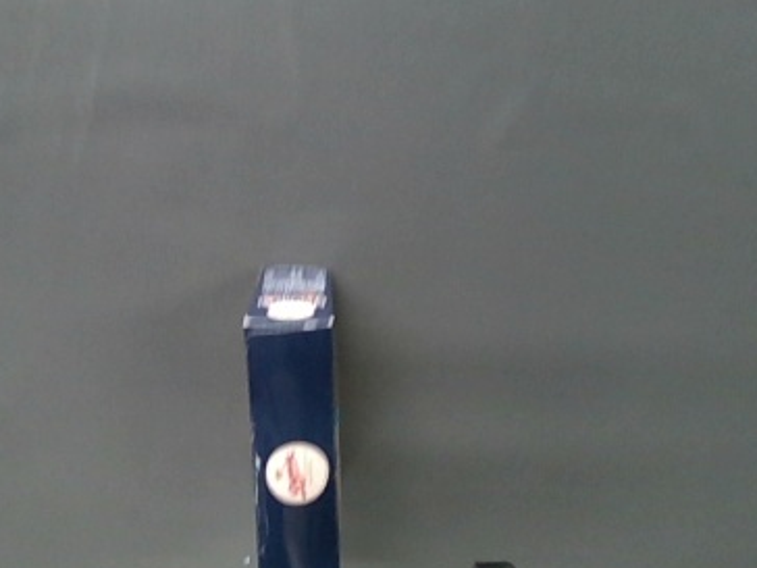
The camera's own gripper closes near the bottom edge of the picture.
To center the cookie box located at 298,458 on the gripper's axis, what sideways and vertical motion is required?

Right: 18mm, down: 63mm

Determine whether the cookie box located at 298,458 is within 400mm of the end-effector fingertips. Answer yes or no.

Yes

